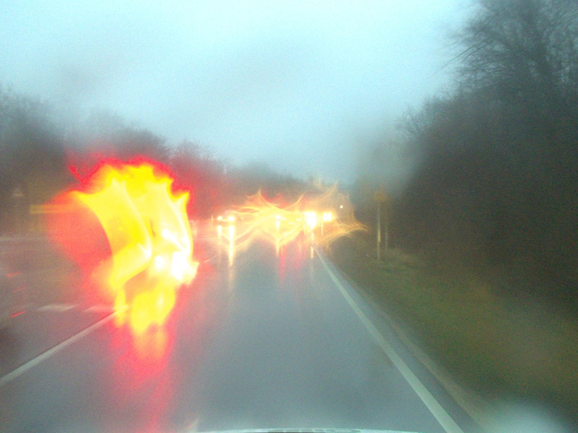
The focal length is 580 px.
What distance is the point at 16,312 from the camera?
7.22 m

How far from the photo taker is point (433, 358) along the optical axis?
662cm

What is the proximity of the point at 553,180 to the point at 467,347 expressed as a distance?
900 centimetres

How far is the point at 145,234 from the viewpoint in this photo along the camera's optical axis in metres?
17.5

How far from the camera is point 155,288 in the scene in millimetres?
17480

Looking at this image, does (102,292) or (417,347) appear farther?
(102,292)

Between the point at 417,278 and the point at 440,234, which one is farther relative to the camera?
the point at 440,234

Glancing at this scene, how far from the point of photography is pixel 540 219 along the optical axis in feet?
51.6

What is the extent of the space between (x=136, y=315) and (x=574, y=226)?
12117 millimetres

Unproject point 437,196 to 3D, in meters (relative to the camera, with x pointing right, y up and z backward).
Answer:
(5.76, 0.74, -22.65)

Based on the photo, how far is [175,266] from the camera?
1754cm

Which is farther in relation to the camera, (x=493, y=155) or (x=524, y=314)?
(x=493, y=155)

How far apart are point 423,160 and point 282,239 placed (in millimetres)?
16897

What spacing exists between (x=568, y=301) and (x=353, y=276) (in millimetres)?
5200

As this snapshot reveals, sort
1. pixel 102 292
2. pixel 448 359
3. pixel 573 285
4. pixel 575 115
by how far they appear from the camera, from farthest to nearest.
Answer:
pixel 102 292
pixel 575 115
pixel 573 285
pixel 448 359

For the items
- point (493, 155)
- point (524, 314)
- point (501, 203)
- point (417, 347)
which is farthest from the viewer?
point (493, 155)

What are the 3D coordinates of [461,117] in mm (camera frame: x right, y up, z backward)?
(7140, 3901, -24128)

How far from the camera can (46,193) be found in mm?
32191

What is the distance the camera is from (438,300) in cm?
1043

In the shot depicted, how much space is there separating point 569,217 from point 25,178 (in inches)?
1104

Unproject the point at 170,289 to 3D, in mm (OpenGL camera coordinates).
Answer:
(-3568, -2104, -17501)

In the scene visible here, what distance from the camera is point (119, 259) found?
17412 millimetres

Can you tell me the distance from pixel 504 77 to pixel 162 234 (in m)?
10.7
